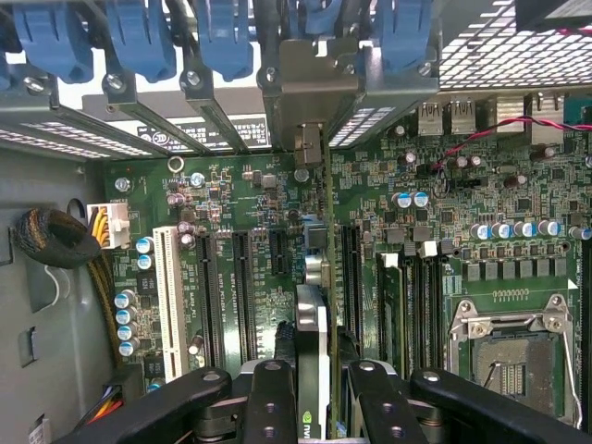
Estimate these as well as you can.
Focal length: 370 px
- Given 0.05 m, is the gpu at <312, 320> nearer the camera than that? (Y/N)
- N
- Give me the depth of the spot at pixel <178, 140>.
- approximately 0.162 m
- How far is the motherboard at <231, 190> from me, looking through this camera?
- approximately 0.206 m
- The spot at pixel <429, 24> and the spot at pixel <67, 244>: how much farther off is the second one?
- approximately 0.071 m
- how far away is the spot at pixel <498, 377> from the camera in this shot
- approximately 0.217 m
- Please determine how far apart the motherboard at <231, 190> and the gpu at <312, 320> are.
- approximately 0.102 m
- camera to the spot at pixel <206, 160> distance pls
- approximately 0.204 m
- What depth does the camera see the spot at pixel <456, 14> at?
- approximately 0.095 m
